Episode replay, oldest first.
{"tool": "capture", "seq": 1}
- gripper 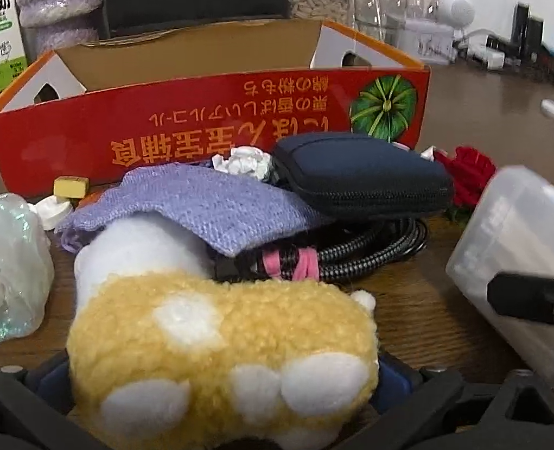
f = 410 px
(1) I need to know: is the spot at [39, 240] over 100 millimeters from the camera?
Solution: yes
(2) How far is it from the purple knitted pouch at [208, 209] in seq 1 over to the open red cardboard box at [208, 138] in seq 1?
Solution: roughly 130 millimeters
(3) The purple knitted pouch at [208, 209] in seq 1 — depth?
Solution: roughly 159 millimeters
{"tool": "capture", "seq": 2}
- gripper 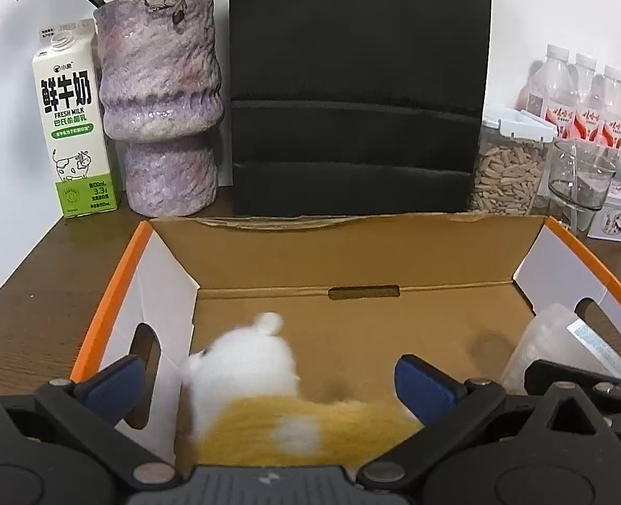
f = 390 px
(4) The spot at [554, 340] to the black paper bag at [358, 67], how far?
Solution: roughly 290 millimeters
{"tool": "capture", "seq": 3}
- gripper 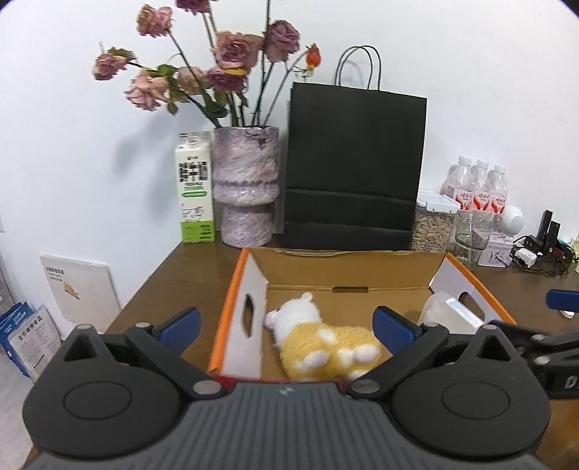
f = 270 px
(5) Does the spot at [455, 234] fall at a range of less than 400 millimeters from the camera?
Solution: no
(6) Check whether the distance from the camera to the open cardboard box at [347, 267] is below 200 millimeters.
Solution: no
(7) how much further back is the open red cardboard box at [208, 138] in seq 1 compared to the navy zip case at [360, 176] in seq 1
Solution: roughly 104 millimeters
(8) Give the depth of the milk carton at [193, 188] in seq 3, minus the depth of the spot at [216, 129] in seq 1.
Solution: 252 millimeters
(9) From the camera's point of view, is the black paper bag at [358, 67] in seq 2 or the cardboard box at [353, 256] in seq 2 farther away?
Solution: the black paper bag
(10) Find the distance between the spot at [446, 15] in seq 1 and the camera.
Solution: roughly 642 millimeters
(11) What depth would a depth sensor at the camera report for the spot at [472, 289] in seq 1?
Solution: roughly 167 millimeters
